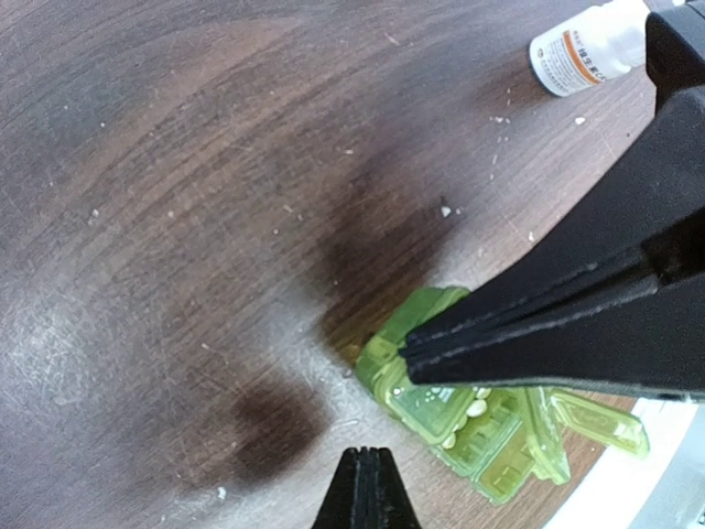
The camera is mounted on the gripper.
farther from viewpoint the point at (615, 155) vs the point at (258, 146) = the point at (615, 155)
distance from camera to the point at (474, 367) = 6 centimeters
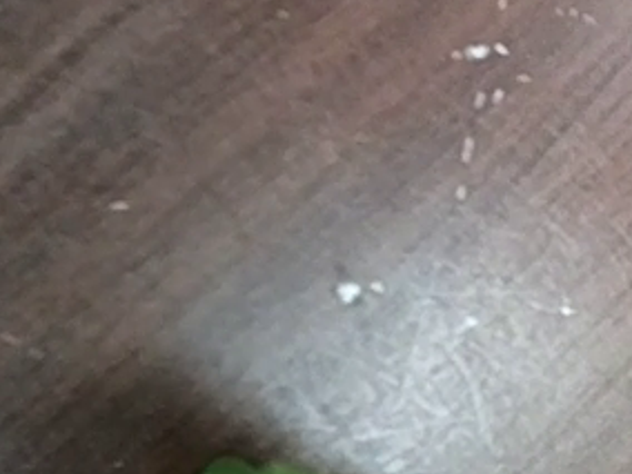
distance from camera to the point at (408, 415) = 13 centimeters
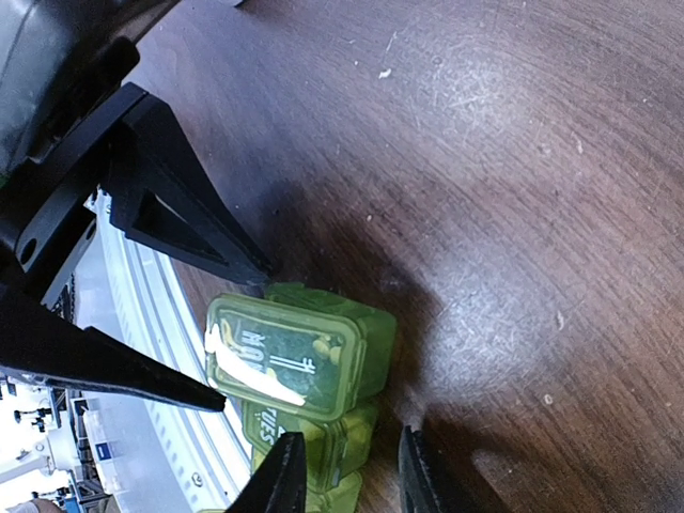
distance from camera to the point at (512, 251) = 8 centimeters
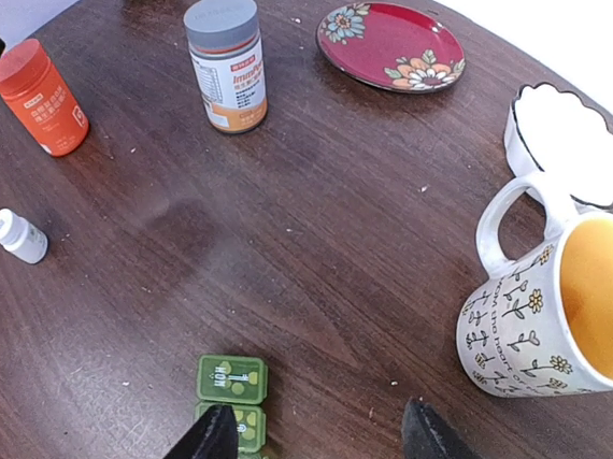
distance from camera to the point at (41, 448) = 19 centimeters
